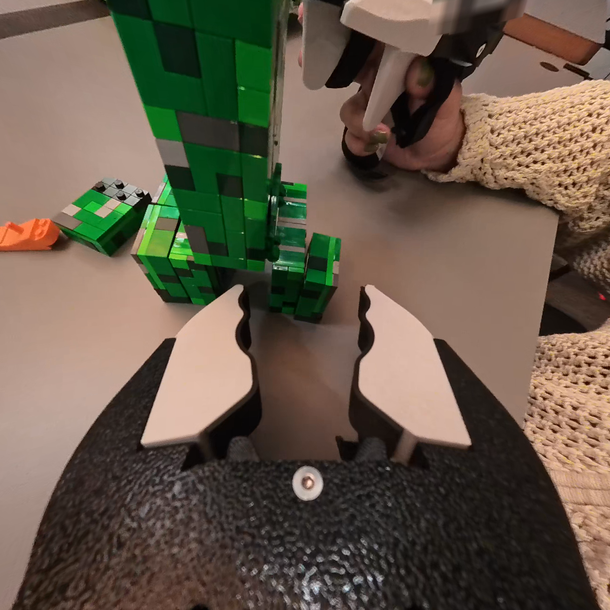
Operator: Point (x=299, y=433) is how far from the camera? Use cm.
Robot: Around 13.9 cm.
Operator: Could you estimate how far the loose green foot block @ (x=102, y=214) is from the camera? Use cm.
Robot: Around 16.3 cm.
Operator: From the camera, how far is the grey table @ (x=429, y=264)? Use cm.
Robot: Around 20.8 cm.
